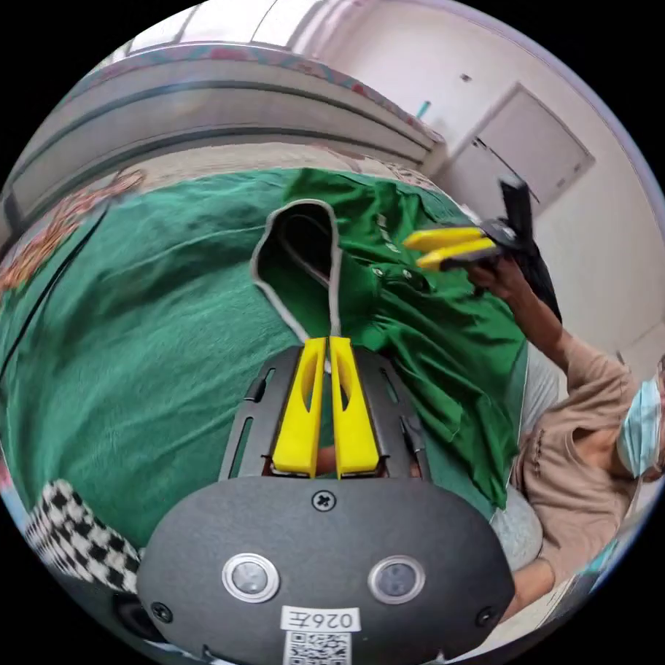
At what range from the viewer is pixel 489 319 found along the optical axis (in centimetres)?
49.6

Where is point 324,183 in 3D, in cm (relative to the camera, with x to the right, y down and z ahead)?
(-1.4, -29.7, 34.9)

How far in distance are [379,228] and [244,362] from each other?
367 millimetres

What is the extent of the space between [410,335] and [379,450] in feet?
0.767

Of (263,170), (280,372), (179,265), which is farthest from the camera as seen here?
(263,170)

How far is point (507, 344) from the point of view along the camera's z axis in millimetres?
488

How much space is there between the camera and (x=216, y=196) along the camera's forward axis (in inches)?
9.74

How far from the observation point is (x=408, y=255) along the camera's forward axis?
39.1 centimetres

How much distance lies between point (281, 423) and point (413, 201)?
2.323 ft

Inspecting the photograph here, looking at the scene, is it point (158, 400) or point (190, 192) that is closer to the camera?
point (158, 400)

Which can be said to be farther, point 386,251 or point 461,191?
point 461,191

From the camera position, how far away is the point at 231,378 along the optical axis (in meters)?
0.183

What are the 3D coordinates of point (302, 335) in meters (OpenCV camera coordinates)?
(-0.032, 0.003, 0.224)

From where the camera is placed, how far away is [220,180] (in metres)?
0.278

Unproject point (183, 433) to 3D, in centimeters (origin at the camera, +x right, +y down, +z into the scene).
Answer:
(-13.8, 9.1, 14.4)

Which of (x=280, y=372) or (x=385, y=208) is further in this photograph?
(x=385, y=208)

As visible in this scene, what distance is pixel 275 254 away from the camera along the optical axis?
267mm

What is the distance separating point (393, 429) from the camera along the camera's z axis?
0.071m

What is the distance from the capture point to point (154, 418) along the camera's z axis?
0.450ft

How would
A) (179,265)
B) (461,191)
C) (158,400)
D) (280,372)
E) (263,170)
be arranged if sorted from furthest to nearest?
(461,191), (263,170), (179,265), (158,400), (280,372)

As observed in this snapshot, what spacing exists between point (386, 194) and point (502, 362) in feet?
1.738

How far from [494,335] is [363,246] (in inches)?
17.60

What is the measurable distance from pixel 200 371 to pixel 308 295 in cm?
15.1
